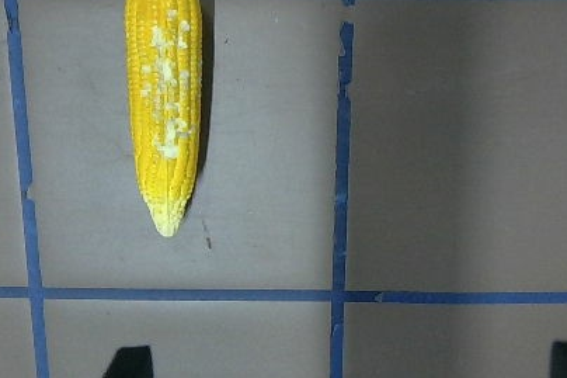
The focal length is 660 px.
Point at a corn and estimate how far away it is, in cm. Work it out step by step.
Pixel: (162, 18)
Endpoints: (129, 106), (199, 106)
Size in pixels = 199 − 129 = 70 px
Actual size ≈ 4.7 cm
Depth = focal length × actual size ÷ size in pixels = 660 × 4.7 ÷ 70 = 44.3 cm
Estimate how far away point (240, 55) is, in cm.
47.9
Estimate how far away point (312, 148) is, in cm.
49.7
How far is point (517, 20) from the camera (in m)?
0.472
